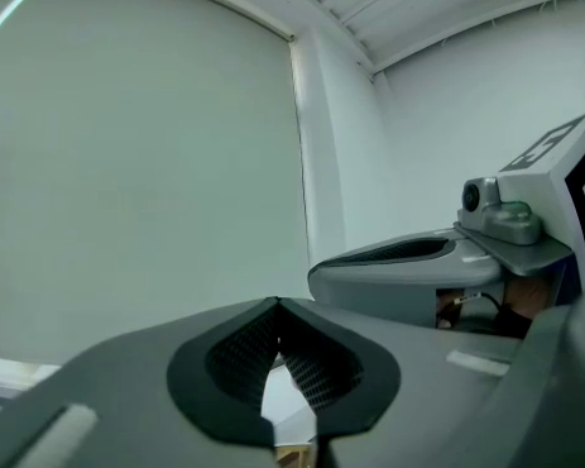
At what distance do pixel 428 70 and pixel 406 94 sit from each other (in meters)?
0.350

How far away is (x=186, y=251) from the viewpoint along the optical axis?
0.656 m

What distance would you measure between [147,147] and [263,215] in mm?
579

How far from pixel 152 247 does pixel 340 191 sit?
0.878m

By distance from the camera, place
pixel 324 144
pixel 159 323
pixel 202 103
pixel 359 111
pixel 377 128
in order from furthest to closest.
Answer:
pixel 377 128, pixel 359 111, pixel 324 144, pixel 202 103, pixel 159 323

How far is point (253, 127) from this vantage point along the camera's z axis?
883 millimetres

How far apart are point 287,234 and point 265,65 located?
1117 millimetres

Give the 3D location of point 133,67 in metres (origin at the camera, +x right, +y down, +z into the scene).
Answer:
(-0.679, -0.685, 0.463)

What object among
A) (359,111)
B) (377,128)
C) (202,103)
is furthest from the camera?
(377,128)

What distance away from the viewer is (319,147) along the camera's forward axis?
1013 mm

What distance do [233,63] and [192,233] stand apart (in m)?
0.977

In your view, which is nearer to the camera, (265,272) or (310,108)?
(265,272)

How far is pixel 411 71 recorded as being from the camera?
1317 mm

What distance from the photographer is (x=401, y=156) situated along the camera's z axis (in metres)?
1.530

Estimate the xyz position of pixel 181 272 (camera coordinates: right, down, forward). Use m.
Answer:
(-0.403, 0.152, 0.639)

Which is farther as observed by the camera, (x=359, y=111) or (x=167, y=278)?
(x=359, y=111)

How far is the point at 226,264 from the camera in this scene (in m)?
0.762

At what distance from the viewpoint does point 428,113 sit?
51.65 inches

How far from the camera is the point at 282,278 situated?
3.120 ft

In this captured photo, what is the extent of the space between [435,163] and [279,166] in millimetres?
1360

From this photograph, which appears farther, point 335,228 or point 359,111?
point 359,111

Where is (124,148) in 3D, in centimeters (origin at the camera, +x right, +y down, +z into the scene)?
(-60.5, -28.8, 49.5)

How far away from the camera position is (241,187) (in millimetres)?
827
